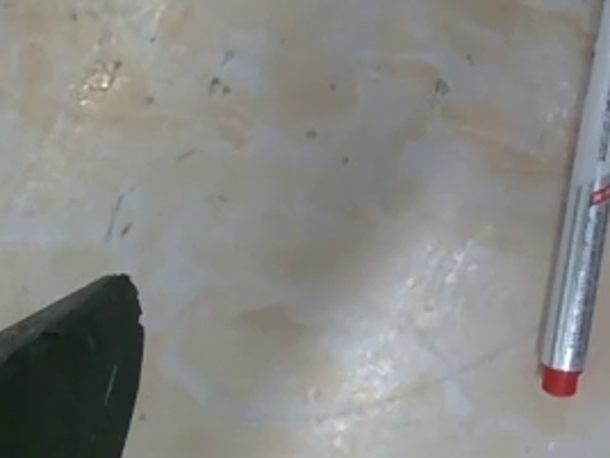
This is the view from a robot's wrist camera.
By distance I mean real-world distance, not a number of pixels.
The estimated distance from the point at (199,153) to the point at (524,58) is 8.0 cm.
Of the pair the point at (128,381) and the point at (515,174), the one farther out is the point at (515,174).
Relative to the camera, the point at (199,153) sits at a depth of 23.9 cm.
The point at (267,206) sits 24.1 cm from the camera.
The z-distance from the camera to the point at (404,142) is 23.5 cm.
